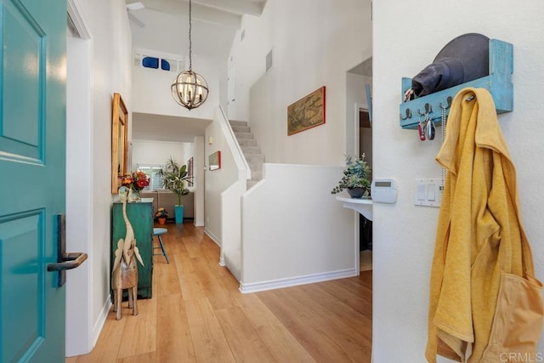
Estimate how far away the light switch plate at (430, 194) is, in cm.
113.3
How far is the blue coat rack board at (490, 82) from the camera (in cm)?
85.9
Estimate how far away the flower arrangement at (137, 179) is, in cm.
292.8
